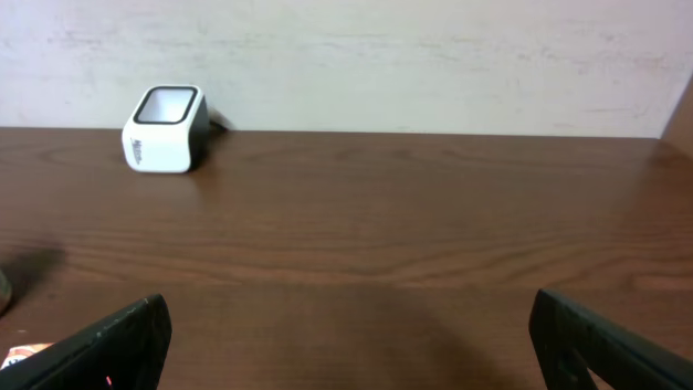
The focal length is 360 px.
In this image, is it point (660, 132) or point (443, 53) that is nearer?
point (443, 53)

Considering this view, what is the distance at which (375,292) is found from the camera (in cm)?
31.3

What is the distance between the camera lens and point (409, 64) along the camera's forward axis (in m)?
0.545

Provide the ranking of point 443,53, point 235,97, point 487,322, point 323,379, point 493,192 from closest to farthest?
point 323,379, point 487,322, point 493,192, point 443,53, point 235,97

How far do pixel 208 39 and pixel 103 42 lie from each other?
0.538ft

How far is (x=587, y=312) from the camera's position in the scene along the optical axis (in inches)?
3.07

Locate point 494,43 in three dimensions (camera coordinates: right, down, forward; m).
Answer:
(0.219, -0.224, 0.528)

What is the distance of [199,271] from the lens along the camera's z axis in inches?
13.11

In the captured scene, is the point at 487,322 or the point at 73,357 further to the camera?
the point at 487,322

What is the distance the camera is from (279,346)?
0.880ft

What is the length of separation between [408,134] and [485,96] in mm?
134

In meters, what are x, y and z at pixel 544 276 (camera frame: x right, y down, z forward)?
(0.182, 0.075, 0.329)

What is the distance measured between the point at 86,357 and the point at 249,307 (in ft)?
0.797

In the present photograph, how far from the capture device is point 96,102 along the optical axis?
1.933ft

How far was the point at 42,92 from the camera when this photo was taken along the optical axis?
22.94 inches

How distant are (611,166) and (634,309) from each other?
0.943 feet

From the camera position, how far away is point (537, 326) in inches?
3.66

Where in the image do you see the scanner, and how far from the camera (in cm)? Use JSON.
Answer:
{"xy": [164, 128], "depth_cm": 45.6}
